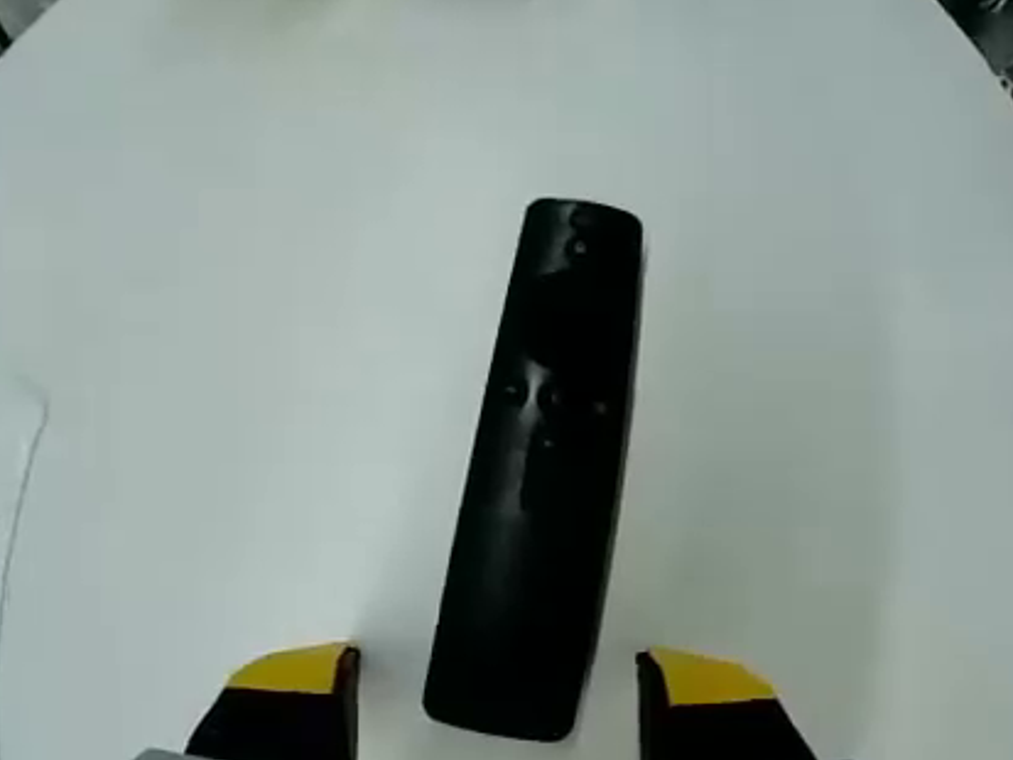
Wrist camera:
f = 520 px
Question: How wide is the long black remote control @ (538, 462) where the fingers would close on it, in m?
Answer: approximately 0.040 meters

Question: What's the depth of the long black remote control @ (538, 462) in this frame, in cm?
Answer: approximately 13.4 centimeters

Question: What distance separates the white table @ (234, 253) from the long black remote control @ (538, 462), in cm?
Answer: approximately 13.8 centimeters

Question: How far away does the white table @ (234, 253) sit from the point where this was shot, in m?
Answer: approximately 0.173 meters

